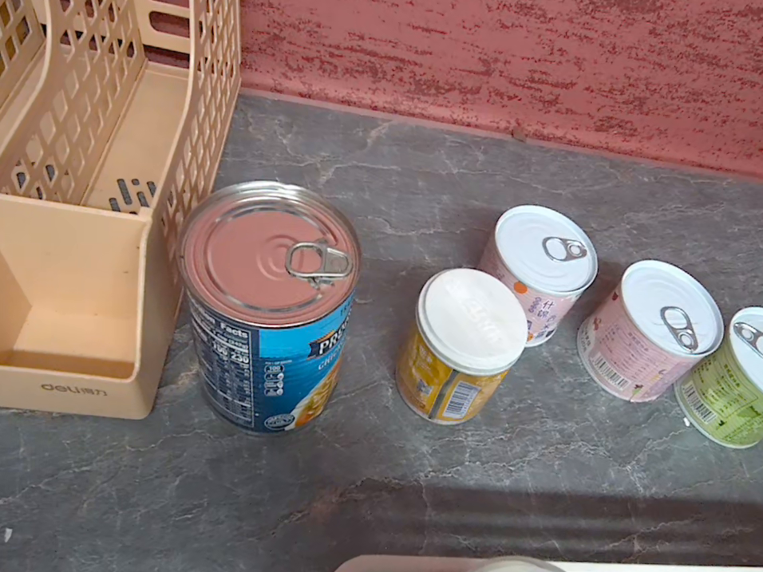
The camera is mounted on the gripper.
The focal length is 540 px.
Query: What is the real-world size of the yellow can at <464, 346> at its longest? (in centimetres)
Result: 9
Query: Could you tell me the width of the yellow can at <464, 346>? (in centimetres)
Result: 6
